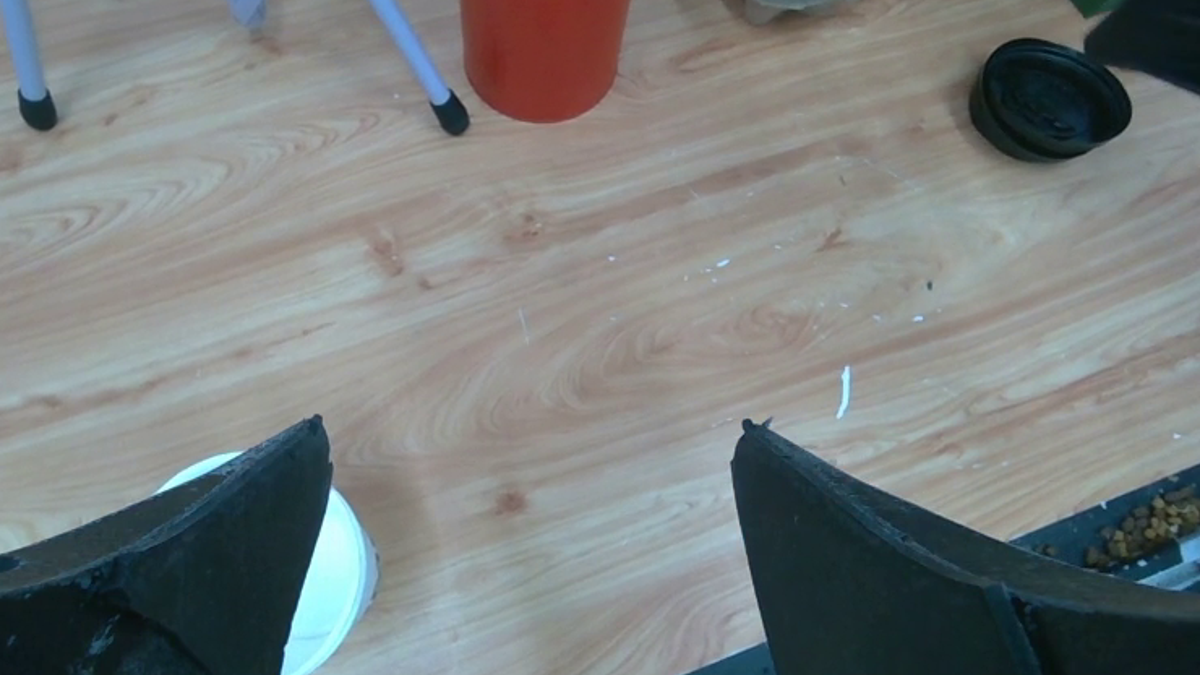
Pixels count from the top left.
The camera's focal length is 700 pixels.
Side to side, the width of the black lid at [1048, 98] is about 0.096 m.
